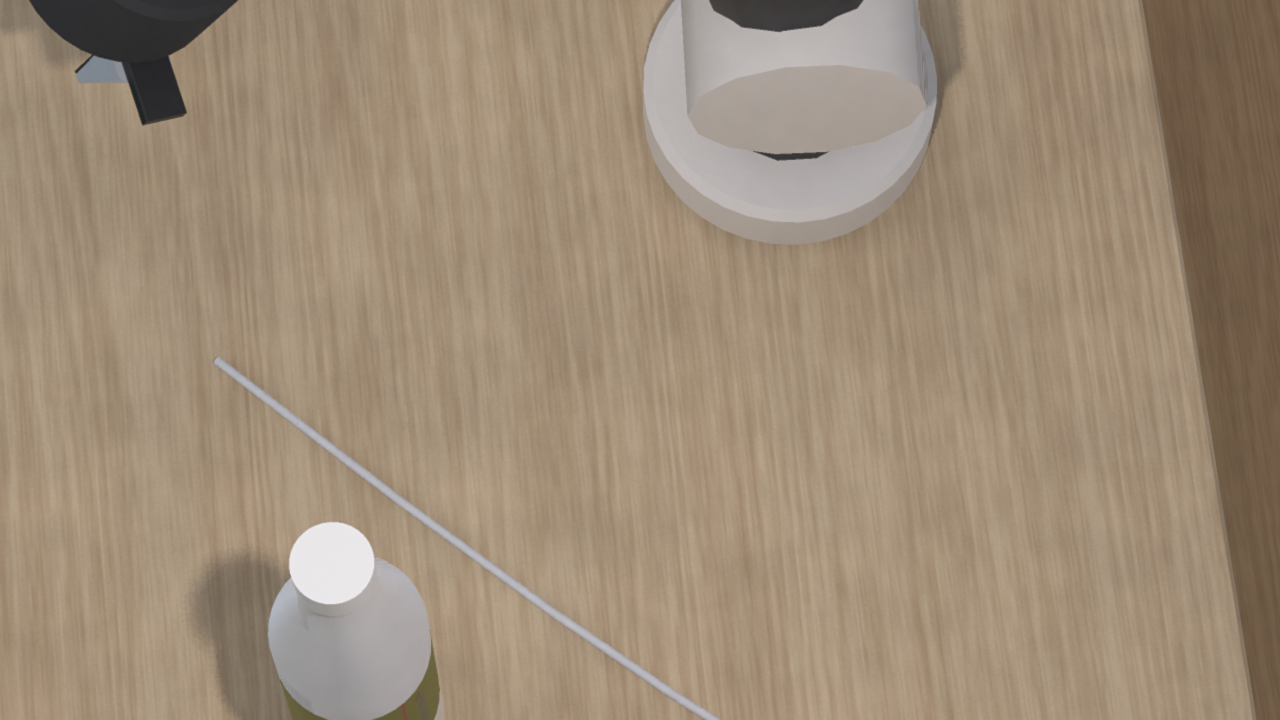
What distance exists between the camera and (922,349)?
1.77 metres

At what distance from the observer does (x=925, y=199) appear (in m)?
1.79

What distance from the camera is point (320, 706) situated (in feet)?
5.19

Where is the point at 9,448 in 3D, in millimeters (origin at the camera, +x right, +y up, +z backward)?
(-261, -37, -1752)

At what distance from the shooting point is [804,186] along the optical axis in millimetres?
1752

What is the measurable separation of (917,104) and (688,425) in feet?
0.59

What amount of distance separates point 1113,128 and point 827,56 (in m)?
0.22

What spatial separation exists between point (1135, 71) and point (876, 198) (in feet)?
0.45

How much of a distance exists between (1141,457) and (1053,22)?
0.20 meters

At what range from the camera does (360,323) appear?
1.77 m

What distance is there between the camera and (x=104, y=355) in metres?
1.76

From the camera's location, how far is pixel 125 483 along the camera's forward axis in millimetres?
1748

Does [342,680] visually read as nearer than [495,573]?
Yes

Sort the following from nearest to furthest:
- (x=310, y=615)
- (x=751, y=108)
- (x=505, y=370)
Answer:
(x=310, y=615), (x=751, y=108), (x=505, y=370)

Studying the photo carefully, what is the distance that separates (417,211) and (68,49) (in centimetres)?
16.7

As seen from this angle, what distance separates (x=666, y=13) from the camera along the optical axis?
178.0 centimetres

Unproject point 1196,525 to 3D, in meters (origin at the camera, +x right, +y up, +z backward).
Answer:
(0.229, -0.068, -1.743)

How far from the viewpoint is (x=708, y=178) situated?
1753 mm

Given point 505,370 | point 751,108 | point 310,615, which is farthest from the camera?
point 505,370

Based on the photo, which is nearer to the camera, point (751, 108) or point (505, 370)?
point (751, 108)

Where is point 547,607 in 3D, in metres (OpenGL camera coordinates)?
(-0.038, -0.101, -1.728)

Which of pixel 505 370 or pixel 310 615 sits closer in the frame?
pixel 310 615

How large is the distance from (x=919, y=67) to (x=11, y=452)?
411mm
